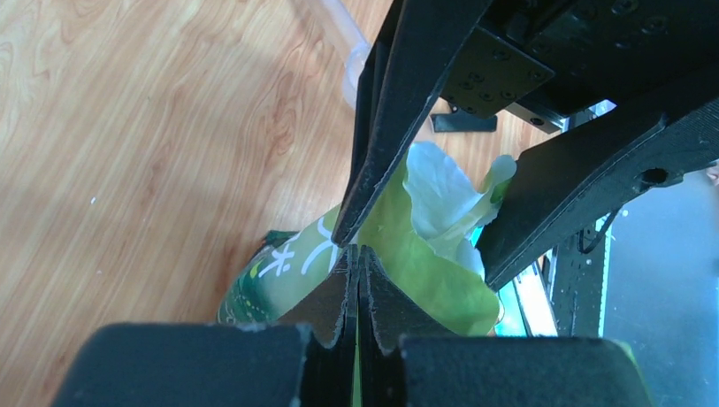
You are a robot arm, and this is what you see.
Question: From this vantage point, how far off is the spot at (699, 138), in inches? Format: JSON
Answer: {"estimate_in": 4.1}

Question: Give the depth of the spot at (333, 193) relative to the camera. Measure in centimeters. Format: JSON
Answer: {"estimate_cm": 36.4}

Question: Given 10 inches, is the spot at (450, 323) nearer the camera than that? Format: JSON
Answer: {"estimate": true}

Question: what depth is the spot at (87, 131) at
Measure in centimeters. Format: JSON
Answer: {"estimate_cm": 27.9}

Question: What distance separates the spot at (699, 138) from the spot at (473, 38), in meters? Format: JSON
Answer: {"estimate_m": 0.072}

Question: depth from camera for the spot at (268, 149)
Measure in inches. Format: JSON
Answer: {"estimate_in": 13.5}

